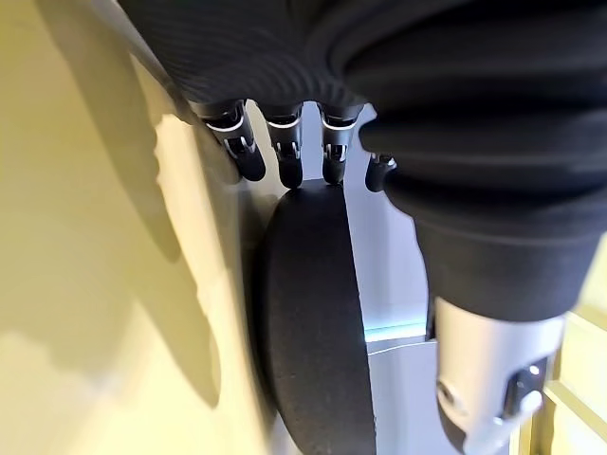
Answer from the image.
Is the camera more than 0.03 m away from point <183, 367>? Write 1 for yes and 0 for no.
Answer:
1
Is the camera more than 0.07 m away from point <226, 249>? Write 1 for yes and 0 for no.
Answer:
1
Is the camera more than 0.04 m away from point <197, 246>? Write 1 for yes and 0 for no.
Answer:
1
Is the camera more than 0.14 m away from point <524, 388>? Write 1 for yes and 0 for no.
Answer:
0
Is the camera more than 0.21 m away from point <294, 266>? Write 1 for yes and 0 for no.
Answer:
0
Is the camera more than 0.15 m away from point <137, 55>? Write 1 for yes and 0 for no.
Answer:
0
